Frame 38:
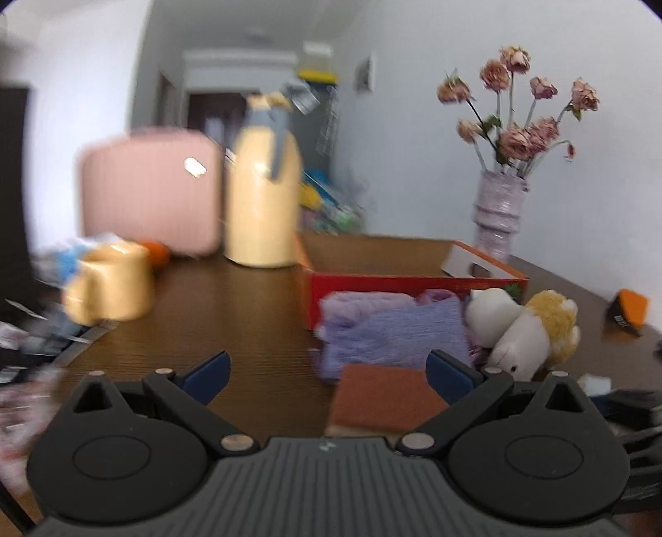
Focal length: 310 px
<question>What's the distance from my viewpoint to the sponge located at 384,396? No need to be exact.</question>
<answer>213 millimetres</answer>
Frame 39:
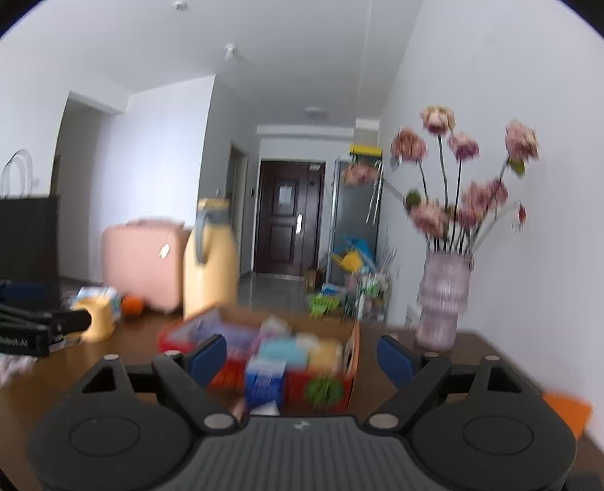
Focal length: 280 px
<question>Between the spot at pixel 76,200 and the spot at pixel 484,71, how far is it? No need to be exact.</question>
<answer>4586 millimetres</answer>
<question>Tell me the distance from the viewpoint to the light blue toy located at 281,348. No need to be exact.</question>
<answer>452 millimetres</answer>
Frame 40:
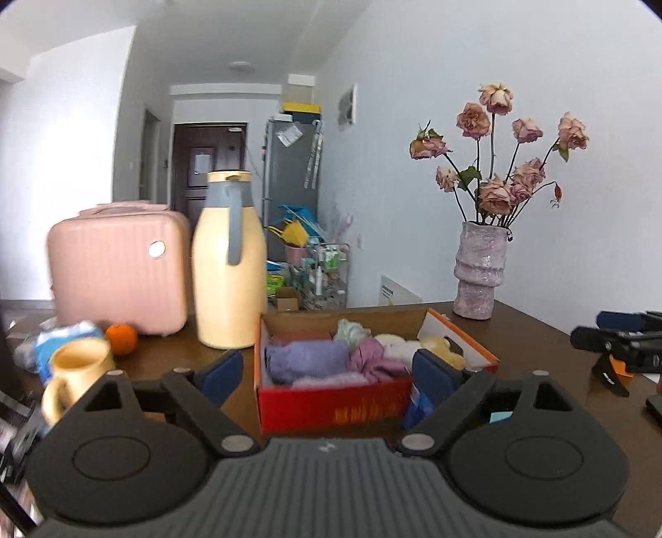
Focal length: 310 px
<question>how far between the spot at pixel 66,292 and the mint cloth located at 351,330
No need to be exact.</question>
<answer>552 millimetres</answer>
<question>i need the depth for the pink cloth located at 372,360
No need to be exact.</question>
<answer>427 millimetres</answer>
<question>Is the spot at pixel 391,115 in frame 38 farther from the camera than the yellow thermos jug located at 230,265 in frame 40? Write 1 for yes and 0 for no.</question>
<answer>1</answer>
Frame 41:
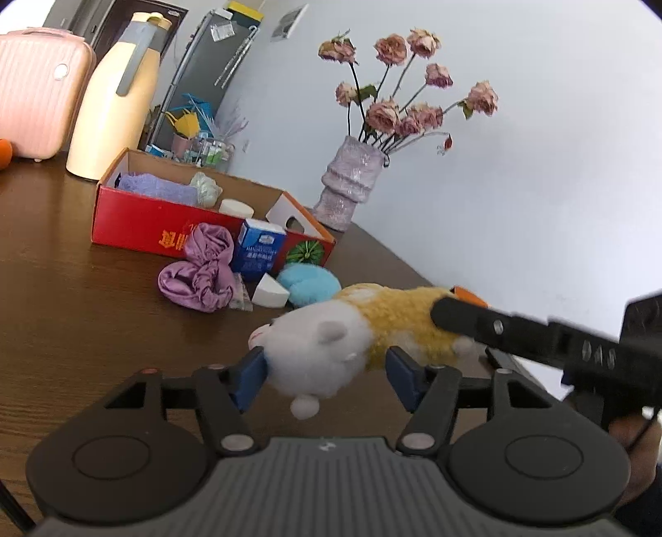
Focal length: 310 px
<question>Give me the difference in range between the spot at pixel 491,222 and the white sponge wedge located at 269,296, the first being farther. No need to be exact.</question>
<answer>344 millimetres</answer>
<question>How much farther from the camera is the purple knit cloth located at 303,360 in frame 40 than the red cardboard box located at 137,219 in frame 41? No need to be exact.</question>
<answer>140 millimetres</answer>
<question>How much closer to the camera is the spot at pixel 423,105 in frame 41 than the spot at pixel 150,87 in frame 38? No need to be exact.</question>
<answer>1762 millimetres</answer>
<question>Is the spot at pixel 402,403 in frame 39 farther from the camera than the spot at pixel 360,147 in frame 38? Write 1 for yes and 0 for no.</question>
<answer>0</answer>
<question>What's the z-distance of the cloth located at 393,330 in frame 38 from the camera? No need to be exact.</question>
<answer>275 millimetres</answer>
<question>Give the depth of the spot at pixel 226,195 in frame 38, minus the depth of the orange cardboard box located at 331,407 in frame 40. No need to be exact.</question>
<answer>219 millimetres</answer>
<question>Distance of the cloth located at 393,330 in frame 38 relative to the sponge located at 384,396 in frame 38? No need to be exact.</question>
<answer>76 millimetres</answer>
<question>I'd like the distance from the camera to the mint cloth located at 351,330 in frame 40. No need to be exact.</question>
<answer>513 millimetres</answer>
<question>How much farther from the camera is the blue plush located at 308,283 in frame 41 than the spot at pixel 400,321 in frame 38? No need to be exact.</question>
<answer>99 millimetres</answer>
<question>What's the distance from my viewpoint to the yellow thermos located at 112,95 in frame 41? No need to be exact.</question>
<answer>342 millimetres</answer>
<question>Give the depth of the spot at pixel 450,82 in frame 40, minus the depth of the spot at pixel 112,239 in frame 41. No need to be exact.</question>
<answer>735 millimetres</answer>
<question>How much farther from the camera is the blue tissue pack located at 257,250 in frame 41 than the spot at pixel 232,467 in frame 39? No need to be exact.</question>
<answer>317 millimetres</answer>
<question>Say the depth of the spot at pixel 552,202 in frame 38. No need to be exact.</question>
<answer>730 millimetres</answer>
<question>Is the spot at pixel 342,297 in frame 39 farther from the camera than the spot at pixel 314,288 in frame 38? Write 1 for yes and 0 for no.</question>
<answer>1</answer>
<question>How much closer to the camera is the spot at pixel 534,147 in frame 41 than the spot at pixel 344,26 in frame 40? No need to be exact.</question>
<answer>1453 millimetres</answer>
